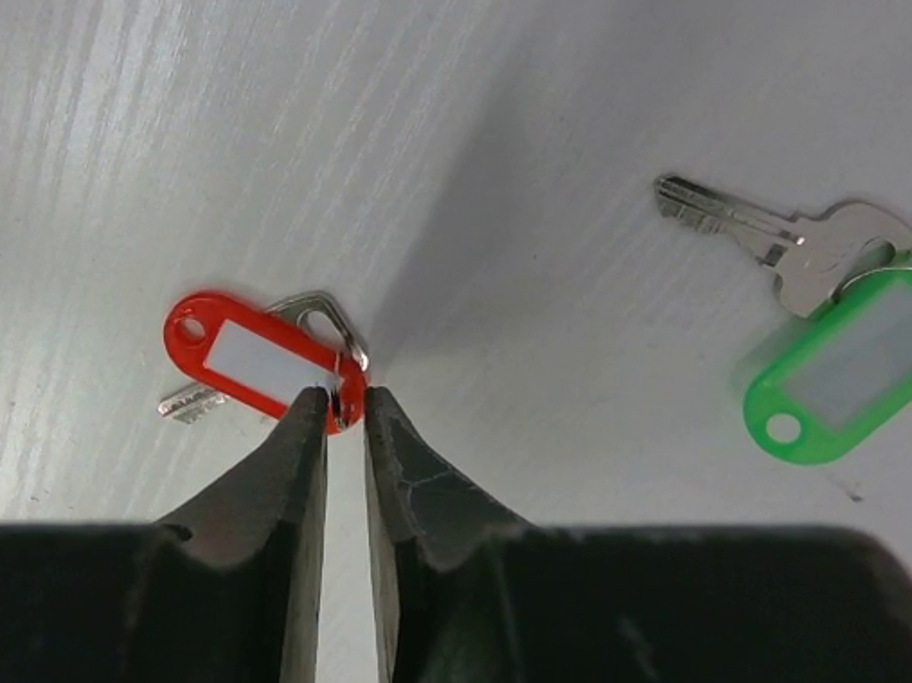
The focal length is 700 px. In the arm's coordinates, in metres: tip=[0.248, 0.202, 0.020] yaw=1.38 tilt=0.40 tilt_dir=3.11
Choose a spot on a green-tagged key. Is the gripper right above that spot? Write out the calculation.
Green-tagged key: at (855, 371)
Going straight down, the gripper lands at: (348, 375)
Gap right in the picture: about 0.103 m
Gap up in the picture: about 0.011 m
Picture right, in the arm's axes = (cos(yaw), sin(yaw)) = (cos(1.38), sin(1.38)) = (0.190, 0.982)
Picture up, in the arm's axes = (-sin(yaw), cos(yaw)) = (-0.982, 0.190)
Move = gap right * picture right + gap up * picture up = 0.103 * (0.190, 0.982) + 0.011 * (-0.982, 0.190) = (0.009, 0.103) m
Target = tip + move = (0.248, 0.202) + (0.009, 0.103) = (0.257, 0.305) m
Length of the move = sqrt(0.009^2 + 0.103^2) = 0.103 m
Lined up (within 0.02 m)? 0.103 >= 0.02, so no
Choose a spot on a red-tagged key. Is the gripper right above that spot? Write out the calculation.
Red-tagged key: at (232, 345)
Going straight down, the gripper lands at: (348, 375)
Gap right in the picture: about -0.026 m
Gap up in the picture: about 0.006 m
Picture right, in the arm's axes = (cos(yaw), sin(yaw)) = (cos(1.38), sin(1.38)) = (0.190, 0.982)
Picture up, in the arm's axes = (-sin(yaw), cos(yaw)) = (-0.982, 0.190)
Move = gap right * picture right + gap up * picture up = -0.026 * (0.190, 0.982) + 0.006 * (-0.982, 0.190) = (-0.011, -0.024) m
Target = tip + move = (0.248, 0.202) + (-0.011, -0.024) = (0.237, 0.178) m
Length of the move = sqrt((-0.011)^2 + (-0.024)^2) = 0.026 m
Lined up (within 0.02 m)? 0.026 >= 0.02, so no
